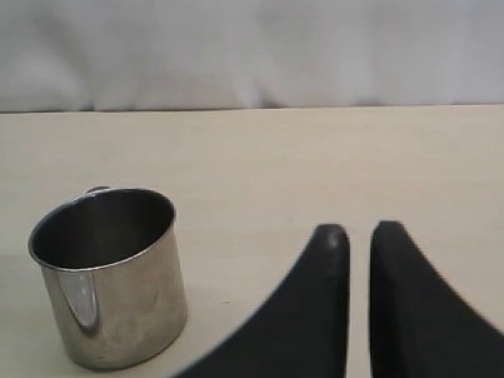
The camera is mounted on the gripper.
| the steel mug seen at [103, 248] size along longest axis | 11.4 cm |
